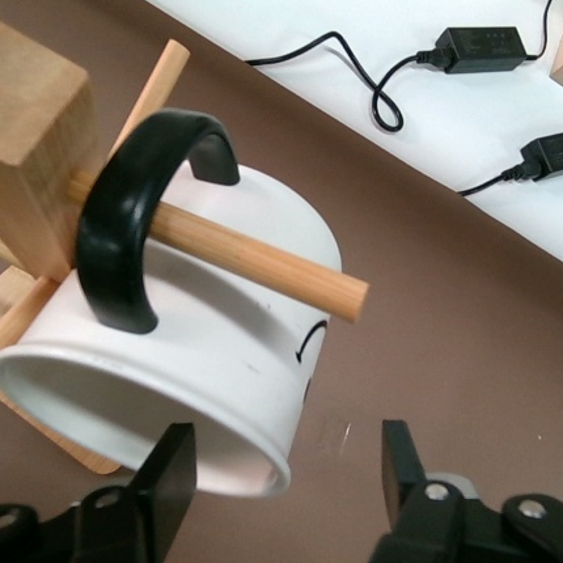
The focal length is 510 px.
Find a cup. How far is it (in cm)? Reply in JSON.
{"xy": [221, 363], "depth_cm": 13.1}
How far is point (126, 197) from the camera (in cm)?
11.1
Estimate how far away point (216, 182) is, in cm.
16.1
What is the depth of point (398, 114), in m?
0.560
